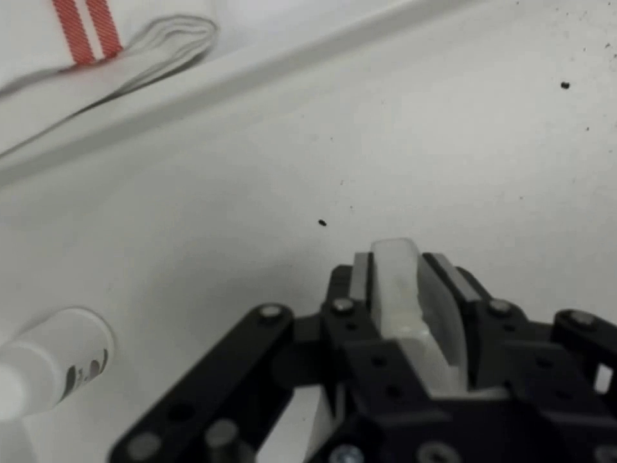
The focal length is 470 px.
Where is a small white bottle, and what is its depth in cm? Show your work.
Location: (53, 361)
Opposite edges: (20, 335), (63, 400)
Size in the image = sqrt((63 - 20)**2 + (400 - 335)**2) = 78 px
Physical size ~ 4.0 cm
Depth = focal length * physical size / size in the image = 470 * 4.0 / 78 = 24.1 cm
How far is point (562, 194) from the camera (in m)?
0.258
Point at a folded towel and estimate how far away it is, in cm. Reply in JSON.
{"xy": [6, 57], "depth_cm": 23.2}
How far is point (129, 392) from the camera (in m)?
0.281
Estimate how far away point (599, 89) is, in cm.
25.5
